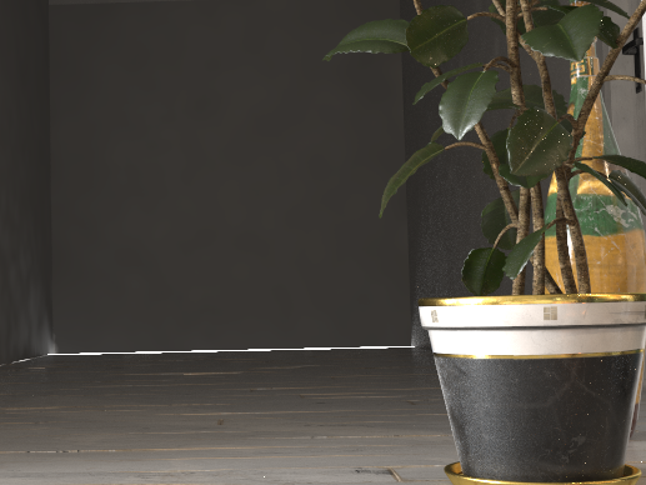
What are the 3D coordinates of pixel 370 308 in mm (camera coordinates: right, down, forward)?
(343, 482, 8190)

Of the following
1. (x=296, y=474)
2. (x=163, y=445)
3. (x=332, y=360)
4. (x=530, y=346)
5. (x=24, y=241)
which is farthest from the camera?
(x=24, y=241)

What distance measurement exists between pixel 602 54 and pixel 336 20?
4.65 meters

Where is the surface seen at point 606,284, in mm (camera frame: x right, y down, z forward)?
(564, 84, 2280)

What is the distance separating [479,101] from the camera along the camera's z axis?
1.64m

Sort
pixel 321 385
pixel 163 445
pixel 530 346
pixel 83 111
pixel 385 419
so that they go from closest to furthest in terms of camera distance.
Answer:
pixel 530 346
pixel 163 445
pixel 385 419
pixel 321 385
pixel 83 111

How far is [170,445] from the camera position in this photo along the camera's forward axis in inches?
91.5

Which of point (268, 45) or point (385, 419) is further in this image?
point (268, 45)

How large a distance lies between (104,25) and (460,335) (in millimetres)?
7015

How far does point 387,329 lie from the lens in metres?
8.19

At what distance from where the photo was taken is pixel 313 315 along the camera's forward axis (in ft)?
26.8

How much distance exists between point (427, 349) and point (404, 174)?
5686 millimetres

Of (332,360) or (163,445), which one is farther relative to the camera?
(332,360)

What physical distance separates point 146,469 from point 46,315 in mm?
6044

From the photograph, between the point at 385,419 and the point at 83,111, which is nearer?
the point at 385,419

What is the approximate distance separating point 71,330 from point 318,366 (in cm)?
314

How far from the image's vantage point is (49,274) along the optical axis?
7.93 m

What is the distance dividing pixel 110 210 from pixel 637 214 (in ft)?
20.3

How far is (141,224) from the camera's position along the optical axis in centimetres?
812

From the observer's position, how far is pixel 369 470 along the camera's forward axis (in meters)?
1.94

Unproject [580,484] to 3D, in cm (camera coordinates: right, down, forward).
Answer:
(36, 34, 161)

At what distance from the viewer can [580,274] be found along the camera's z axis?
1714 millimetres

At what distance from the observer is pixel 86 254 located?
8.08m
